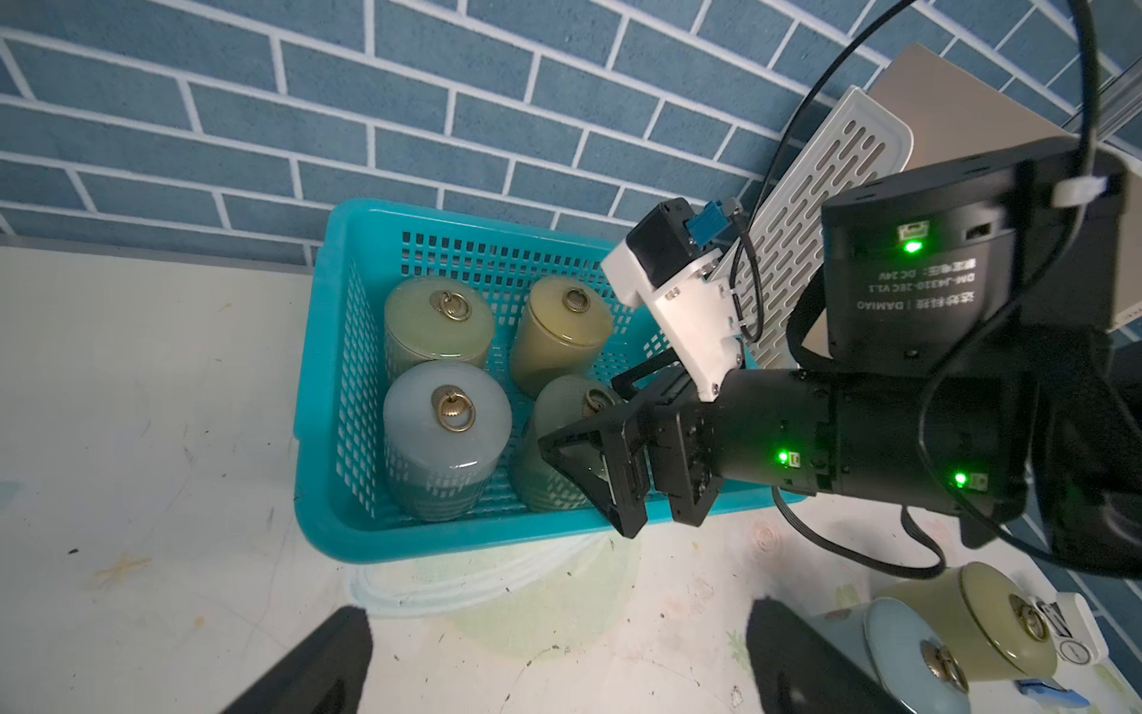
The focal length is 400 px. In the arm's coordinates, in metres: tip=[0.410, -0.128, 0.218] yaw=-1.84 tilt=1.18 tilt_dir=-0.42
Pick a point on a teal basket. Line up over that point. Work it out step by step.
Teal basket: at (390, 244)
Where the gripper would land: (443, 685)
Error right in the picture: about -0.102 m
Error up in the picture: about 0.273 m
Picture right, in the arm's axes = (cos(yaw), sin(yaw)) = (cos(-1.84), sin(-1.84)) = (-0.266, -0.964)
Picture up, in the arm's axes = (-sin(yaw), cos(yaw)) = (0.964, -0.266)
Move = error right * picture right + error up * picture up = -0.102 * (-0.266, -0.964) + 0.273 * (0.964, -0.266) = (0.290, 0.026) m
Goal = tip + move = (0.410, -0.128) + (0.290, 0.026) = (0.700, -0.102) m
Length of the move = sqrt(0.290^2 + 0.026^2) = 0.291 m
Lined up to begin with (within 0.02 m)? 0.291 >= 0.02, so no
